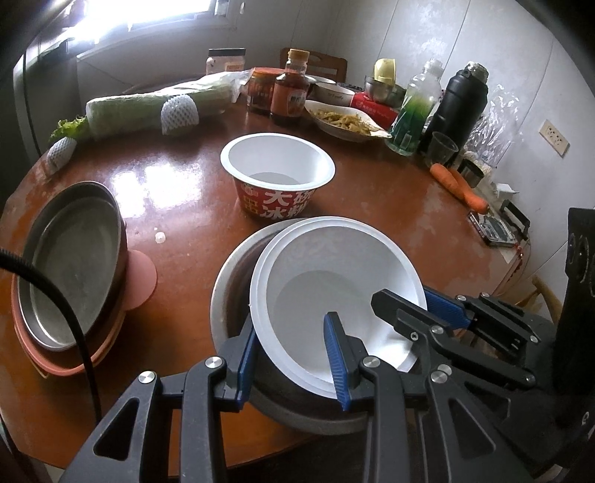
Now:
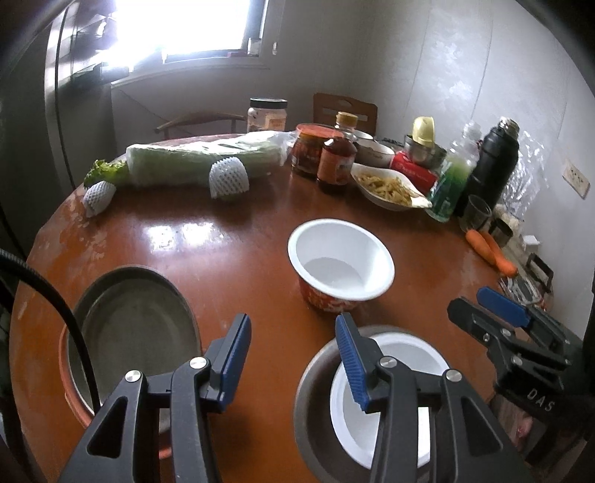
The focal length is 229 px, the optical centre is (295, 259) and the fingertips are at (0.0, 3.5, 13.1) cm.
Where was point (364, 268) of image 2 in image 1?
[307, 178]
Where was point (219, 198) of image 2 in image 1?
[171, 134]
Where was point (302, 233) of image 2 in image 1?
[237, 144]
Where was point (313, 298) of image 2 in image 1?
[248, 202]
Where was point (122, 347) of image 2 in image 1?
[65, 264]
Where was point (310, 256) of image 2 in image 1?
[250, 170]
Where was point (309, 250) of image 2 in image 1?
[248, 163]
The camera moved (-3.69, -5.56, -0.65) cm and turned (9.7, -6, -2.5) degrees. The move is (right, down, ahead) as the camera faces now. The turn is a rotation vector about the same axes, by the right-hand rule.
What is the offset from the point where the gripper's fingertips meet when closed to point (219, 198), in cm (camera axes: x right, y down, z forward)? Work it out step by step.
Match in image 1: (171, 134)
Lens distortion: too large to triangulate
Depth by eye ~ 33.3 cm
Right of the camera ~ -11.7 cm
Down from the camera ~ -9.6 cm
Offset = (right, down, depth) - fingertips = (-11.7, -9.6, 33.3) - (0.0, 3.5, 13.1) = (-11.7, -13.1, 20.2) cm
Is that point where the fingertips would close? no
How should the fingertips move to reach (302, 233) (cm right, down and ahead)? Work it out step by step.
Match in image 1: (237, 144)
Lens distortion: too large to triangulate
Depth by eye ~ 23.5 cm
Right of the camera = (x - centre x) * depth / focal length = (302 - 295) * 23.5 / 229 = 0.7 cm
Down from the camera = (y - centre y) * depth / focal length = (233 - 259) * 23.5 / 229 = -2.7 cm
Offset = (right, down, depth) - fingertips = (0.7, -2.7, 23.5) - (0.0, 3.5, 13.1) = (0.7, -6.2, 10.4) cm
Is that point where the fingertips would close? no
